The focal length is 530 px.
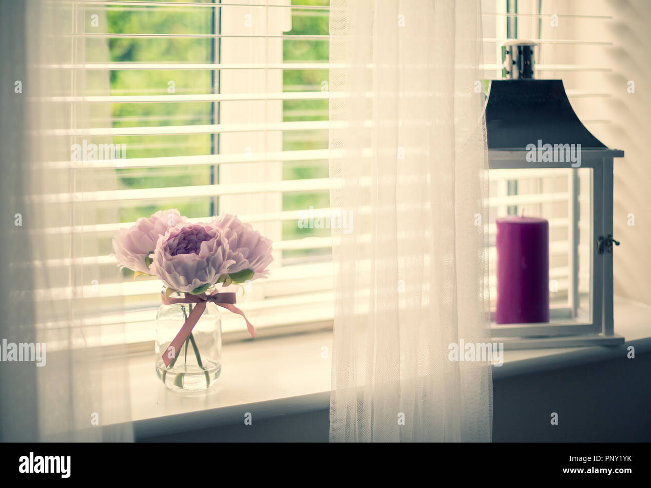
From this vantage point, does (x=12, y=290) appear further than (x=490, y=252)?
No

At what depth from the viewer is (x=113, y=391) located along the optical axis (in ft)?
2.33

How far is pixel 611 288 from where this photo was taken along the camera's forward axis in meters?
0.96

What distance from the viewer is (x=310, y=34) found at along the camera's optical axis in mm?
1069

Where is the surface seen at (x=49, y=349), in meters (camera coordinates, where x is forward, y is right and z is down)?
(0.68, -0.35, 0.14)

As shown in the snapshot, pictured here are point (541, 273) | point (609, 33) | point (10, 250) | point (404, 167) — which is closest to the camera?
point (10, 250)

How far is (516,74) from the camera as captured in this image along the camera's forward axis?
954mm

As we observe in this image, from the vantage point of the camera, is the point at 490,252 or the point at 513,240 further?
the point at 490,252

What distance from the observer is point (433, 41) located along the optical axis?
796mm

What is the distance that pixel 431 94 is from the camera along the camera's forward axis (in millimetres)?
801

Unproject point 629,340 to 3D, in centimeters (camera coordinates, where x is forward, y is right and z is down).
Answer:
(102, 59, 19)

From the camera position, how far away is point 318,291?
110 cm

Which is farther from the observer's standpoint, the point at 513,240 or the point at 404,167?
the point at 513,240

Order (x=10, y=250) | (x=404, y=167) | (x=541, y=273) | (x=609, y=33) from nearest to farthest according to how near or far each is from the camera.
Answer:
(x=10, y=250) → (x=404, y=167) → (x=541, y=273) → (x=609, y=33)

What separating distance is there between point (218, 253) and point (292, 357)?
1.05 ft

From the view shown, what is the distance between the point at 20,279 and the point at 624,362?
1054 millimetres

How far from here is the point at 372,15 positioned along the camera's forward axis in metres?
0.79

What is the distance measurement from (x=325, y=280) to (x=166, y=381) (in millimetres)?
399

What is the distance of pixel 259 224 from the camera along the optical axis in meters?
1.01

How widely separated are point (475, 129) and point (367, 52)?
0.20m

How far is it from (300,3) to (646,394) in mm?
1046

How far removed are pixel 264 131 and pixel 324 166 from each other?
0.46 feet

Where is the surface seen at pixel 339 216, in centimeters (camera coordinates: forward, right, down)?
(79, 2, -4)
